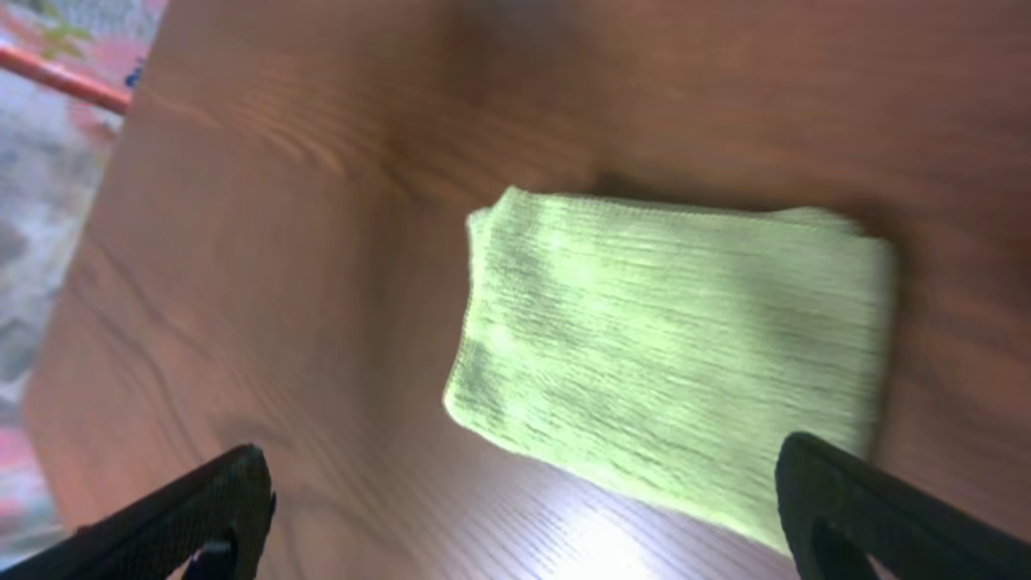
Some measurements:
[request] Edge to edge, how wide is the cloth? (in metres) A rough figure will do. Leave out the unit.
[reply] 0.10
[request] how long is the cloth actually, not in the image
(in metres) A rough figure will do. Leave out the unit.
[reply] 0.15
[request] Depth to the cloth, please. (in metres) A rough figure will do. Leave out the unit.
[reply] 0.18
